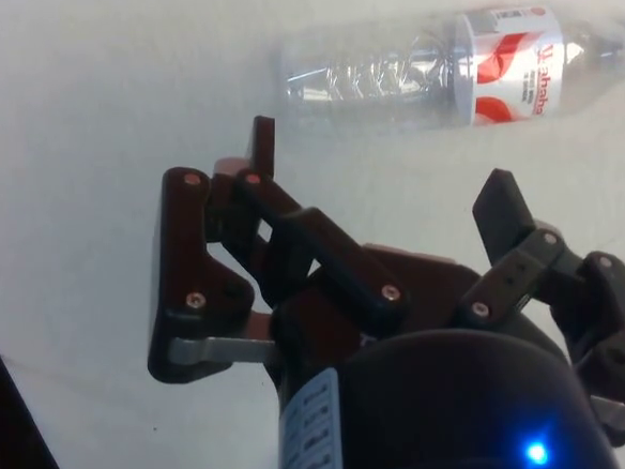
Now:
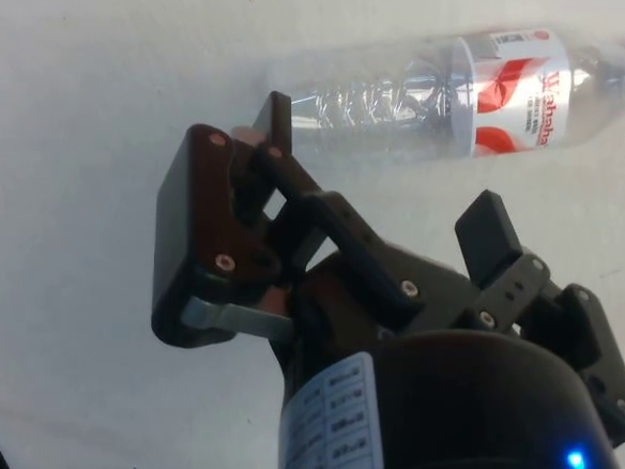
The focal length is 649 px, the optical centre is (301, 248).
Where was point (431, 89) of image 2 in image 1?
[434, 61]
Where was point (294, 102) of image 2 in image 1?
[307, 75]
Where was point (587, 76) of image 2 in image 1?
[579, 49]
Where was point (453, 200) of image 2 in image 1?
[455, 169]
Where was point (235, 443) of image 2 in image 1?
[249, 401]
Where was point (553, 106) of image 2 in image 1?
[548, 77]
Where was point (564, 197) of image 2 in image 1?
[561, 166]
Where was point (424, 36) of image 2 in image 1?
[429, 12]
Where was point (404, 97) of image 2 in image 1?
[408, 69]
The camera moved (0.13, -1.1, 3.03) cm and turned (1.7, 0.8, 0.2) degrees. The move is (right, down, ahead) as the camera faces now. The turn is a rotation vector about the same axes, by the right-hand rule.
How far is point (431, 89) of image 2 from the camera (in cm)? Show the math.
Match in image 1: (434, 61)
Lens distortion: small
Without the rotation = (434, 61) rotated by (-1.7, -0.8, -0.2) degrees = (423, 82)
Disparity in x = 423 - 431 = -8 px, too small to triangulate
Estimated depth ≈ 39.7 cm
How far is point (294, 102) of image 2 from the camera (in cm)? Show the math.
Match in image 1: (307, 75)
Lens distortion: small
Without the rotation = (307, 75) rotated by (-1.7, -0.8, -0.2) degrees = (297, 95)
Disparity in y = 95 - 102 = -7 px, too small to triangulate
Estimated depth ≈ 40.0 cm
